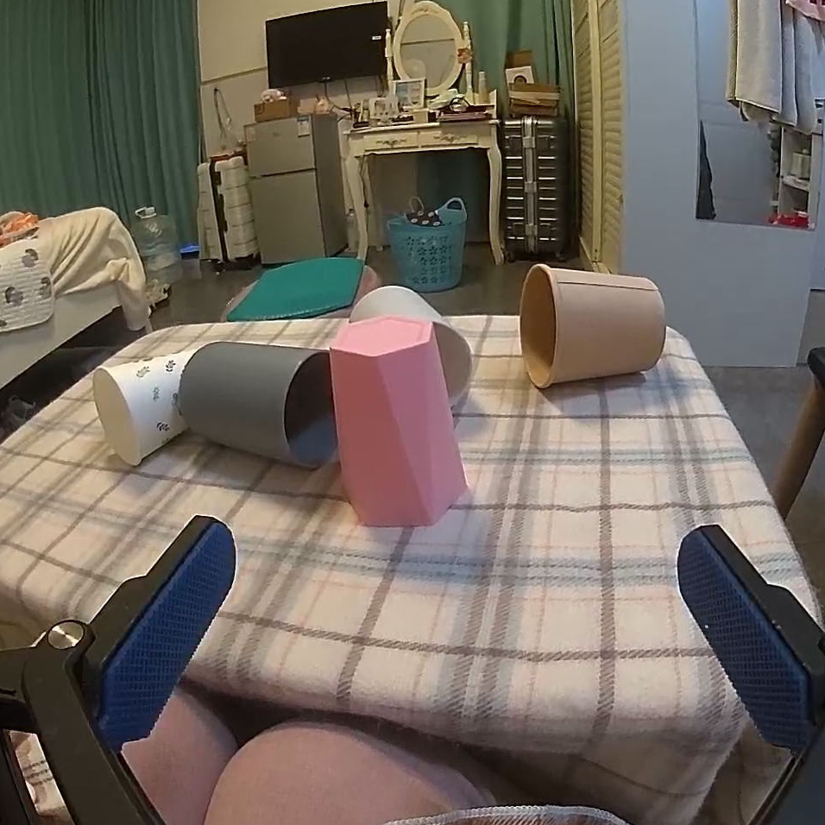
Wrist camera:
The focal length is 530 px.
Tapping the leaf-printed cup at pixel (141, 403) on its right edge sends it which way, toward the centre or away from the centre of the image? Away from the centre
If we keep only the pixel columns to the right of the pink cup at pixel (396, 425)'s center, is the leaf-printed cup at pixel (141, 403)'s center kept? No
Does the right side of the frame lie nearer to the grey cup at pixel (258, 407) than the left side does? No
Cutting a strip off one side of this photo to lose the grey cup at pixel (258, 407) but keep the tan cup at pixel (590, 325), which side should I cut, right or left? Left
